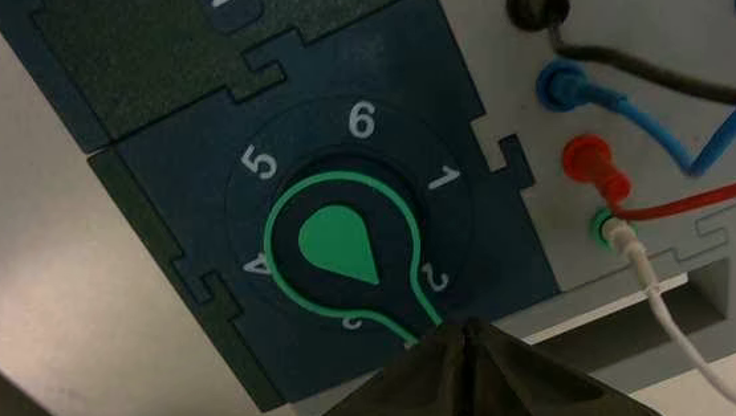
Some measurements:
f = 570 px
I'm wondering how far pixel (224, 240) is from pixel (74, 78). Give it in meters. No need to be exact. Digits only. 0.06
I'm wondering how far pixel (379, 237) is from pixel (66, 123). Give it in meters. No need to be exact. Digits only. 0.10
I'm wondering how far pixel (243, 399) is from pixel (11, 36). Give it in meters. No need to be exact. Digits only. 0.20
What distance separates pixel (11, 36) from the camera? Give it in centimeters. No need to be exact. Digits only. 16
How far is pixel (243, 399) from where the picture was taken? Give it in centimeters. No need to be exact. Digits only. 30
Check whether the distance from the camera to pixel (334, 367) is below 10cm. no
